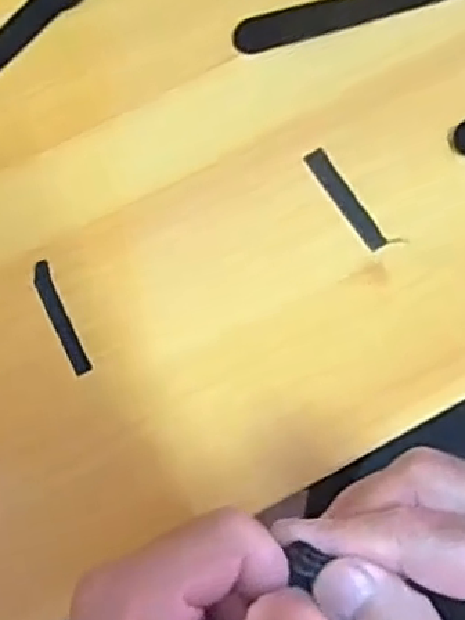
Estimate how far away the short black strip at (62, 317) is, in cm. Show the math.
Endpoints: (36, 262), (83, 374)
True size ≈ 6.0 cm
Apparent size = √((83 - 36)² + (374 - 262)²) = 121 px
Focal length ≈ 860 px
Distance = focal length × true size / apparent size = 860 × 6.0 / 121 = 42.6 cm
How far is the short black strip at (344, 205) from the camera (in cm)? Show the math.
Endpoints: (311, 152), (380, 248)
True size ≈ 6.0 cm
Apparent size = √((380 - 311)² + (248 - 152)²) = 118 px
Distance = focal length × true size / apparent size = 860 × 6.0 / 118 = 43.7 cm
